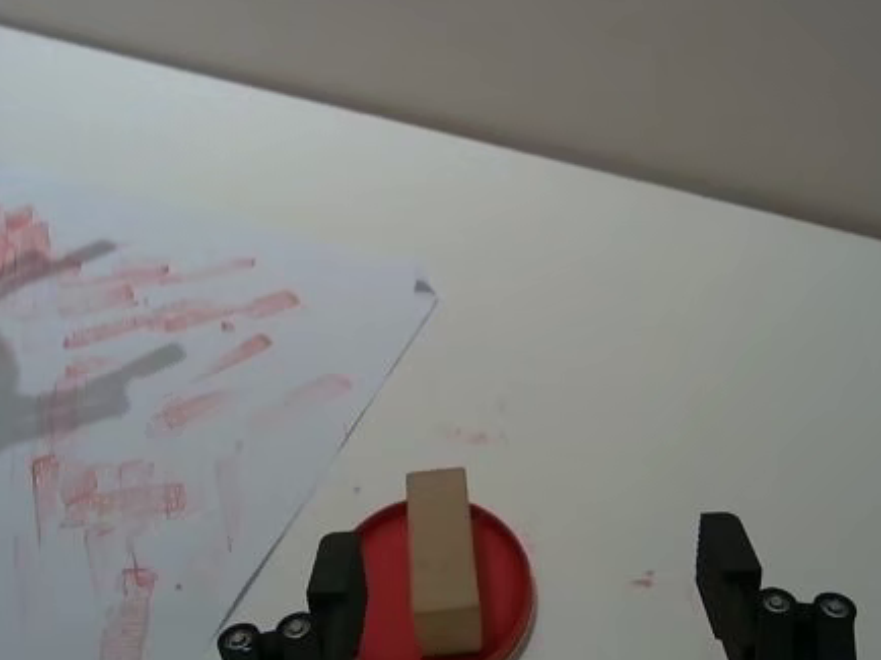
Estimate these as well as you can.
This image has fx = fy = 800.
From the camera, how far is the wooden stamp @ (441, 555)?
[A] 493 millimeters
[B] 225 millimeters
[B] 225 millimeters
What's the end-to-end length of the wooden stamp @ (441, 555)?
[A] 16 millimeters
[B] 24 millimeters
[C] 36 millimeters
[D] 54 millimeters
[D] 54 millimeters
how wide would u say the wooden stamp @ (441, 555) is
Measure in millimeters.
18 millimeters.
